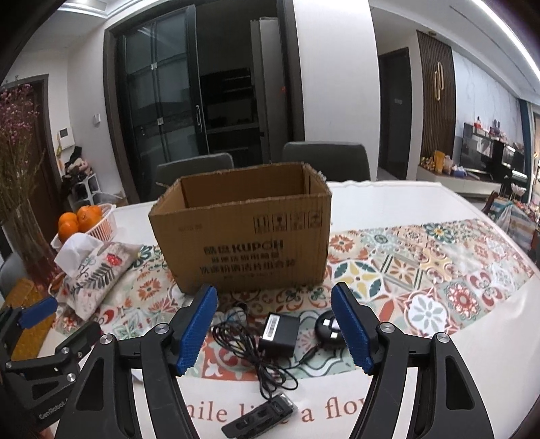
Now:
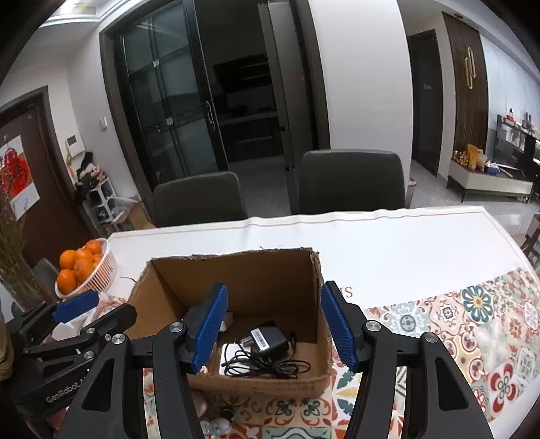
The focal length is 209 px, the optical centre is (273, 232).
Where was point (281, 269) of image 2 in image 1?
[282, 180]
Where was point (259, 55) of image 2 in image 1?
[243, 68]
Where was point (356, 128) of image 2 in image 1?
[329, 132]
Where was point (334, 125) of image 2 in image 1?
[309, 130]
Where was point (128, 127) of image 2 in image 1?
[119, 124]
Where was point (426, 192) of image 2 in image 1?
hidden
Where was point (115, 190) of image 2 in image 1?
[100, 187]
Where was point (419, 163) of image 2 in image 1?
[387, 172]
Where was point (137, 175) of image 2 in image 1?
[124, 171]
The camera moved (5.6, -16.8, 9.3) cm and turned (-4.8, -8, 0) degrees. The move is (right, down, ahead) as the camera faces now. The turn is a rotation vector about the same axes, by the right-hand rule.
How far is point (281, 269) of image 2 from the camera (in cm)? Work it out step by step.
In image 1: (282, 180)
Lens distortion: small
Without the rotation = (282, 180) rotated by (4.8, 8, 0) degrees = (312, 160)
Parallax in y = 160 − 269 = -109 px
Pixels from centre = 160 − 232 = -72 px
Depth = (focal length × move down − pixels from centre × move ahead) / parallax = (209 × (-16.8) − (-72) × 9.3) / (-109) = (-3511.2 − (-669.6)) / (-109) = -2841.6 / (-109) = 26.1 cm
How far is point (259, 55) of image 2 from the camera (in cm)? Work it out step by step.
In image 1: (243, 68)
Lens distortion: too large to triangulate
Estimated depth ≈ 224.3 cm
